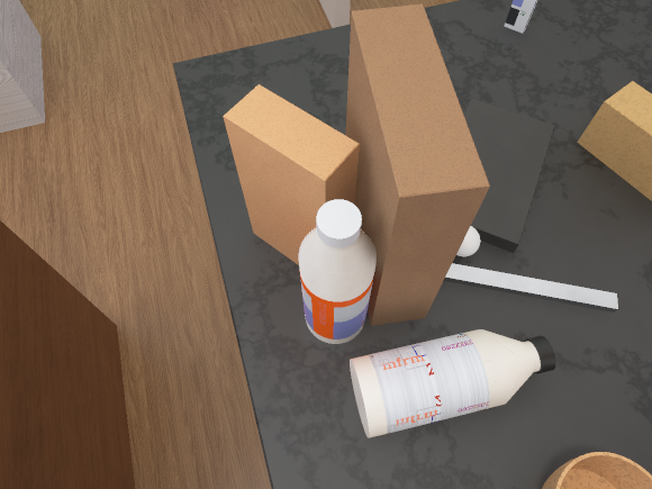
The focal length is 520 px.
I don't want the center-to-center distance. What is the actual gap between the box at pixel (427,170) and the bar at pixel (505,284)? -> about 0.004 metres
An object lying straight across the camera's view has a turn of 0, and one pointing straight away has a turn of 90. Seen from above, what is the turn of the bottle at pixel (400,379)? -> about 13 degrees
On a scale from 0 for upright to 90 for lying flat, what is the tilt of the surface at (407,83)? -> about 90 degrees
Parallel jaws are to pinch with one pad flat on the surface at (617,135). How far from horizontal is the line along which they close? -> about 0 degrees
